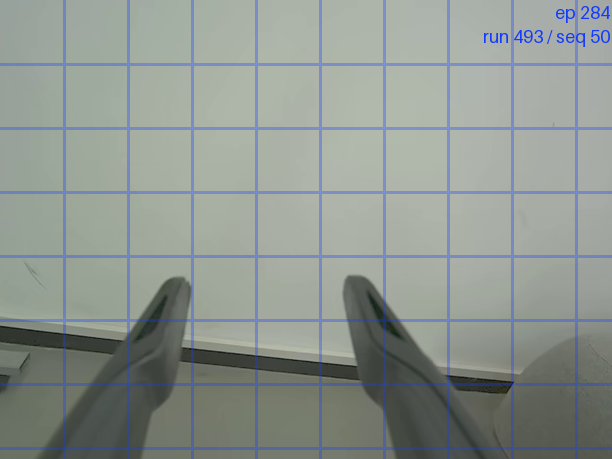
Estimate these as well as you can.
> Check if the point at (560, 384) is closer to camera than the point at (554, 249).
Yes
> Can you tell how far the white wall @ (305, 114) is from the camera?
Around 25.1 inches
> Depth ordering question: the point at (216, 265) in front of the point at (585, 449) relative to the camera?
No
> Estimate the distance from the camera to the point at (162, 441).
Around 23.8 inches
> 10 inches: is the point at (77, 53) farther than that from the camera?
Yes
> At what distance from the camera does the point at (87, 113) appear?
Around 22.9 inches
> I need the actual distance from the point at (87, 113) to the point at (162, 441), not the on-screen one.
Around 22.1 inches
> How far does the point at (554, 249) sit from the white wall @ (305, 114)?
Around 22.4 inches
